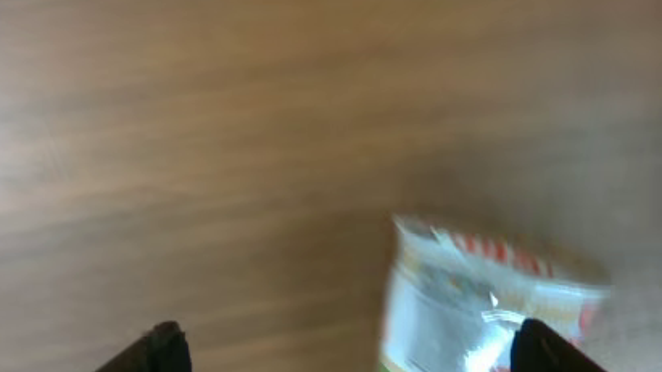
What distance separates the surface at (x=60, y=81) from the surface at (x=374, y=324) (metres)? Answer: About 0.200 metres
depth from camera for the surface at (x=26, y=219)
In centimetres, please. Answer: About 25.9 centimetres
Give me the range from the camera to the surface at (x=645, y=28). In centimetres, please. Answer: About 28.6 centimetres
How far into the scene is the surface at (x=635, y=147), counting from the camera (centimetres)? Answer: About 29.1 centimetres
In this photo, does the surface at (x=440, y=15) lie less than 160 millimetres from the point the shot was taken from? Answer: Nope
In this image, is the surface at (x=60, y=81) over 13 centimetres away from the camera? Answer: Yep
